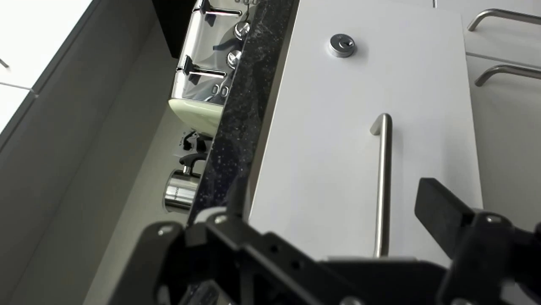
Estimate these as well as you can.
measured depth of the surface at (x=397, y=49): 27.2cm
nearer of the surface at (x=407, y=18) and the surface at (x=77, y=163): The surface at (x=407, y=18)
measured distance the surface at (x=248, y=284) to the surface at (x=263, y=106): 20.5cm
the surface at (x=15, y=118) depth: 59.5cm
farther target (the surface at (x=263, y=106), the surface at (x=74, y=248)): The surface at (x=74, y=248)
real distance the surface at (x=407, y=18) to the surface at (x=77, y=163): 89.5cm
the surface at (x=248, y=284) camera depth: 9.8cm
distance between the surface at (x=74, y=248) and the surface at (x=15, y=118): 36.5cm
